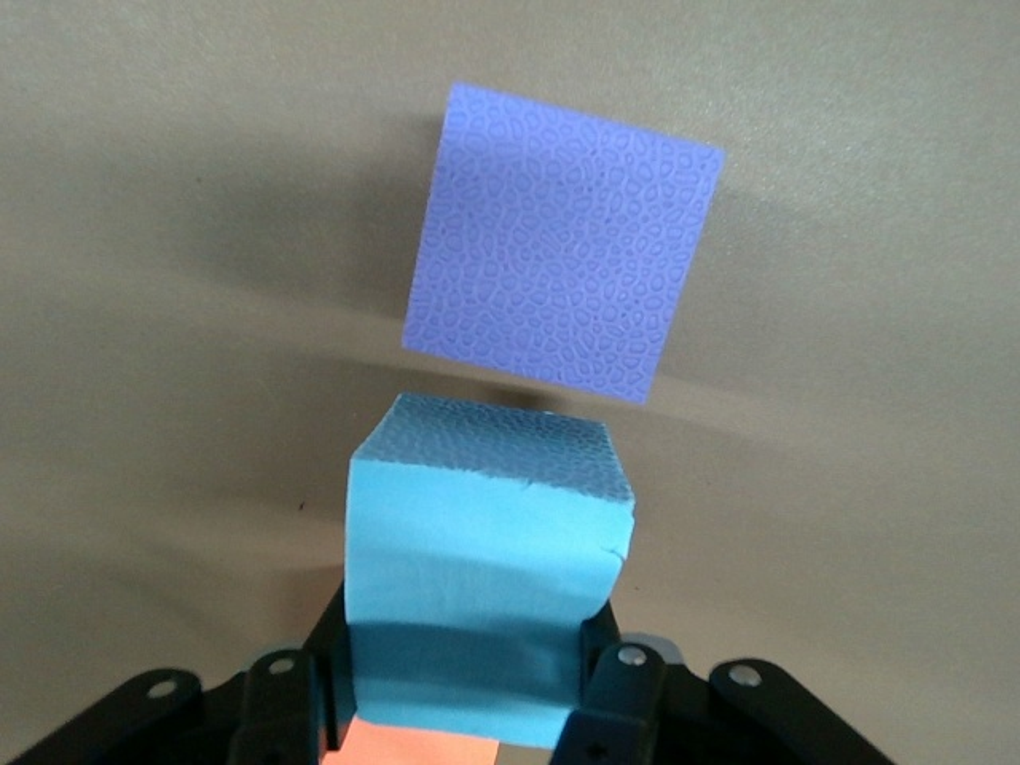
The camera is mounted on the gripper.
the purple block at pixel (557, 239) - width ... 5.9 cm
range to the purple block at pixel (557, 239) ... 13.5 cm
